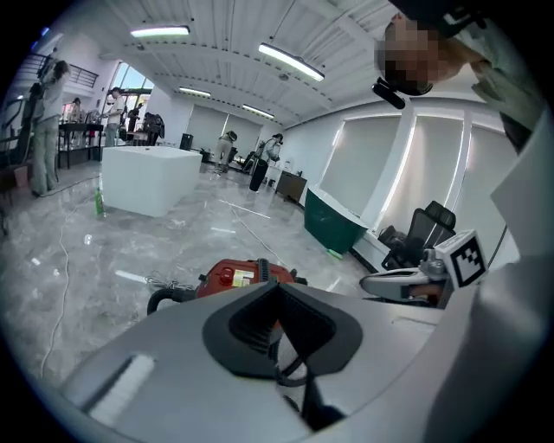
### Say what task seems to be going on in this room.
Possibly recording robot training demonstrations

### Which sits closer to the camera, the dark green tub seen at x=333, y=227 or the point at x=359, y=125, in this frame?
The dark green tub seen at x=333, y=227

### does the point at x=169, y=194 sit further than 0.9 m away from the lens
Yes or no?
Yes

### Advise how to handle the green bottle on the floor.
Grip it gently and keep it upright

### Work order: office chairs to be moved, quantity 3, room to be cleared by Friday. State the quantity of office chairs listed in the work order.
3 chairs

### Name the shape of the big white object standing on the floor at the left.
A rectangular block

